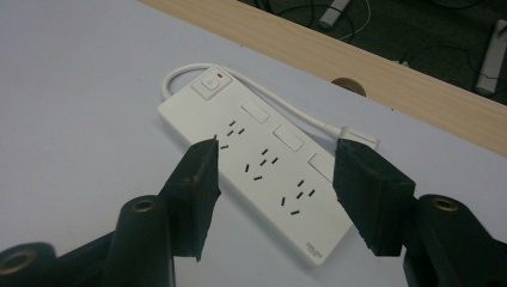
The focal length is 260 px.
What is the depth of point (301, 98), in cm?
30.1
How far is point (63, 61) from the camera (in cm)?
32.3
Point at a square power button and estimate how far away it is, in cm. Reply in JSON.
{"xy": [212, 81], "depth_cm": 27.8}
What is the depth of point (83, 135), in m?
0.278
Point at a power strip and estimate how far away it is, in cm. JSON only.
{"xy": [275, 165], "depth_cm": 23.9}
